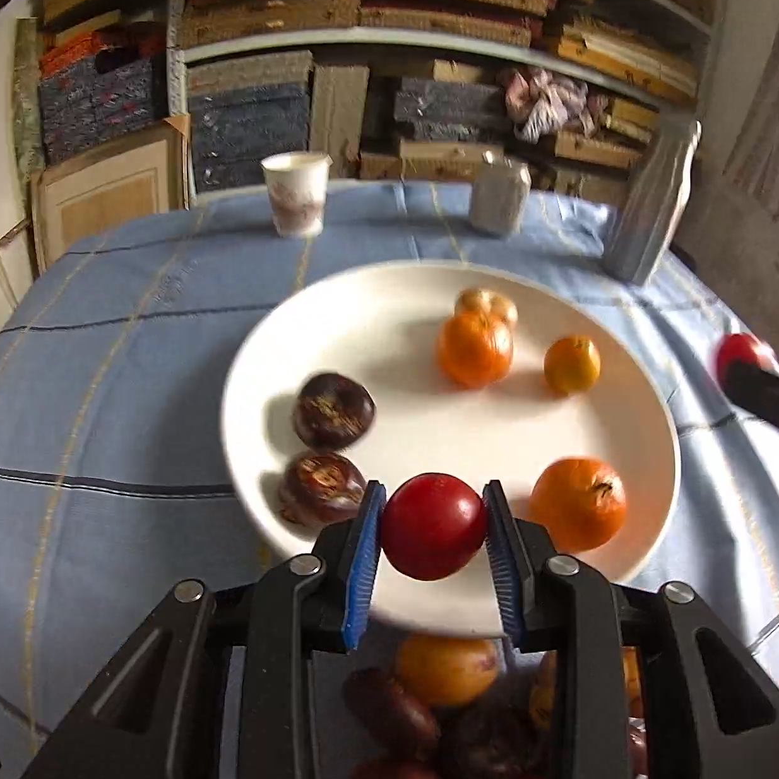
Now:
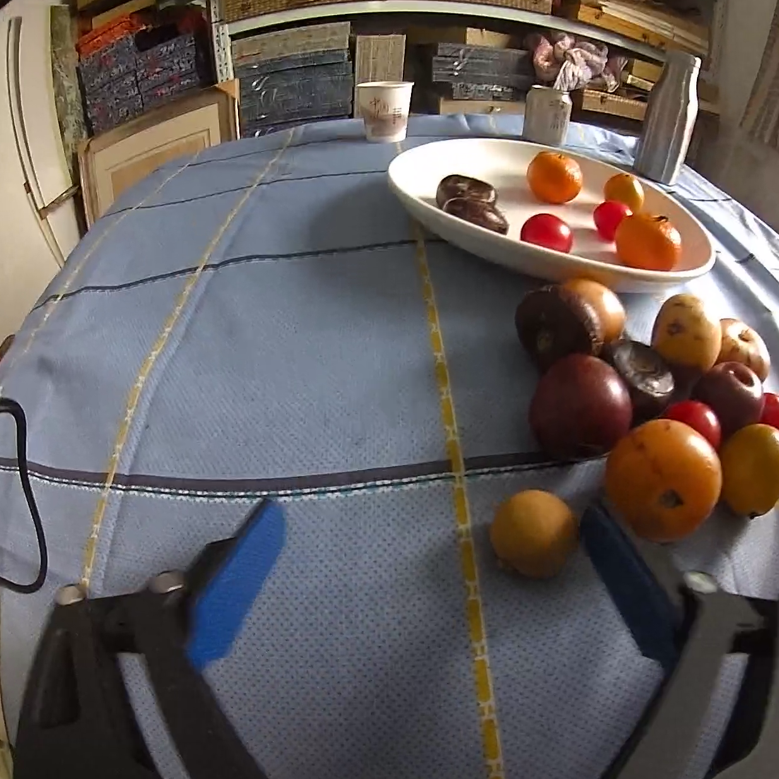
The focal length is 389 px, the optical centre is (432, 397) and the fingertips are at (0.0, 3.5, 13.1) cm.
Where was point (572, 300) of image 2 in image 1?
[397, 703]
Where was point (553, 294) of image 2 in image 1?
[377, 690]
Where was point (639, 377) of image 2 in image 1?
[480, 760]
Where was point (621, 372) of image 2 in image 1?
[450, 766]
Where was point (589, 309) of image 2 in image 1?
[414, 714]
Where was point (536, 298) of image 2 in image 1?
[361, 688]
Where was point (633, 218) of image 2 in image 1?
[562, 482]
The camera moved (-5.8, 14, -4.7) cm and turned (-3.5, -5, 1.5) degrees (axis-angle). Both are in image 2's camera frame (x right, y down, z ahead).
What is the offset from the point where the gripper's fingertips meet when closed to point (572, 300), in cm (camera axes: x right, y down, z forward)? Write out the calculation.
In image 1: (397, 703)
Lens distortion: too large to triangulate
Depth ≈ 15.0 cm
Right of the camera ≈ 5.8 cm
Down from the camera ≈ -4.0 cm
From the fingertips = (right, down, depth) - fingertips = (5.8, -4.0, 15.0) - (0.0, 3.5, 13.1) = (5.8, -7.5, 1.9) cm
Between the fingers? no
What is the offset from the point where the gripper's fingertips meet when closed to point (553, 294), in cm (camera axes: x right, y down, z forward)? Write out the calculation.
In image 1: (377, 690)
Lens distortion: too large to triangulate
Depth ≈ 15.3 cm
Right of the camera ≈ 5.0 cm
Down from the camera ≈ -4.3 cm
From the fingertips = (right, down, depth) - fingertips = (5.0, -4.3, 15.3) - (0.0, 3.5, 13.1) = (5.0, -7.8, 2.2) cm
Between the fingers? no
